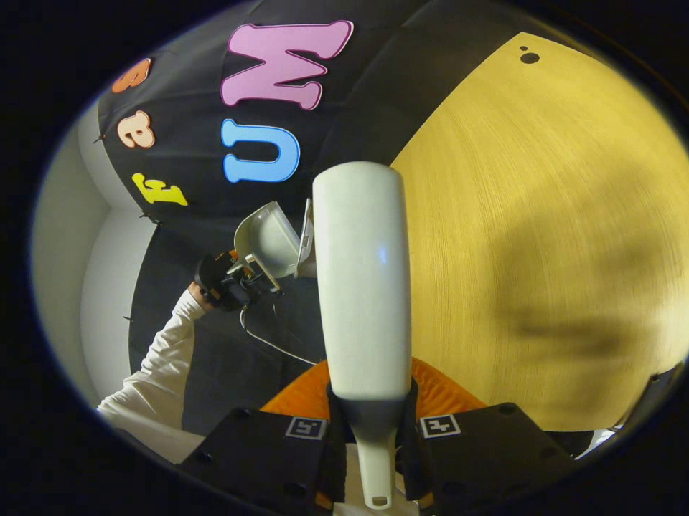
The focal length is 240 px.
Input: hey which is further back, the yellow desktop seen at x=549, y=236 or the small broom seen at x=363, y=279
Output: The yellow desktop.
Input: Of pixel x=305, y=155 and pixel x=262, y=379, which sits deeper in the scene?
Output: Pixel x=262, y=379.
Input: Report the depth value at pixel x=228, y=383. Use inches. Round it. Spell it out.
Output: Thirty-six inches.
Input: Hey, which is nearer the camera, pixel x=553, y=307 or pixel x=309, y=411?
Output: Pixel x=309, y=411.
